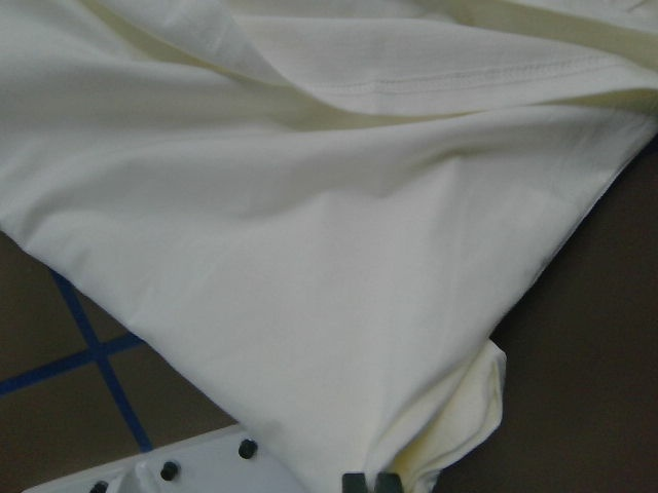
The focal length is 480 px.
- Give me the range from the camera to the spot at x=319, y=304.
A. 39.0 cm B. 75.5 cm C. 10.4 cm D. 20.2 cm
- D
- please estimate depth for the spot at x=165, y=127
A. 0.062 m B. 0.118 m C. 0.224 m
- C
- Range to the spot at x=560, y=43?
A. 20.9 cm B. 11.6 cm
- A
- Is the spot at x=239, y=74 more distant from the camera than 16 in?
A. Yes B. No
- B
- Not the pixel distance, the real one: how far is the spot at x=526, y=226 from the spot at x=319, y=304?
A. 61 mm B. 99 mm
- B
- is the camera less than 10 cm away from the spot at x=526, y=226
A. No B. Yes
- A
